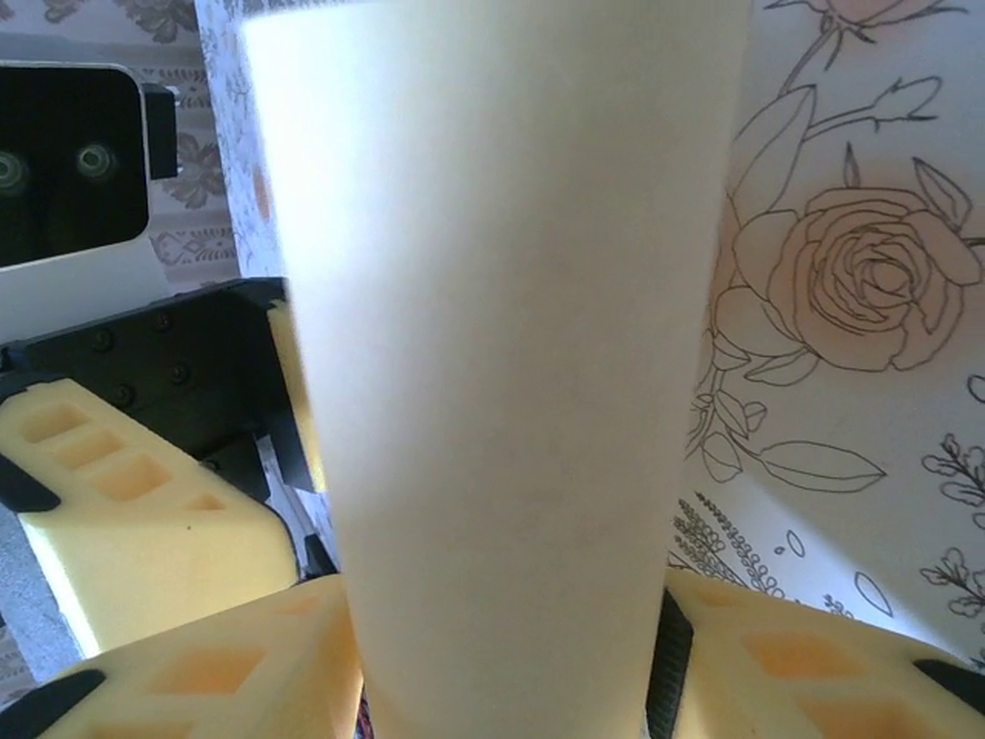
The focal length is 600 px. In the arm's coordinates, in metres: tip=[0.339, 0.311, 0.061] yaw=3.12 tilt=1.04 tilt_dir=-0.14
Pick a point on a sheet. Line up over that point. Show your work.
Sheet: pixel (508, 308)
Spot straight below the gripper: (715, 507)
Error right in the picture ≈ 0.022 m, after correcting for the viewing angle (in raw pixels, the point is left of the landing spot)
Error up in the picture ≈ 0.051 m
Picture right, in the arm's axes = (cos(yaw), sin(yaw)) = (cos(3.12), sin(3.12)) = (-1.000, 0.022)
Picture up, in the arm's axes = (-sin(yaw), cos(yaw)) = (-0.022, -1.000)
Move = error right × picture right + error up × picture up = 0.022 × (-1.000, 0.022) + 0.051 × (-0.022, -1.000) = (-0.023, -0.051) m
Target = tip + move = (0.339, 0.311) + (-0.023, -0.051) = (0.316, 0.260) m
Length of the move = √((-0.023)² + (-0.051)²) = 0.056 m
Already lined up (within 0.02 m)? 0.056 ≥ 0.02, so no
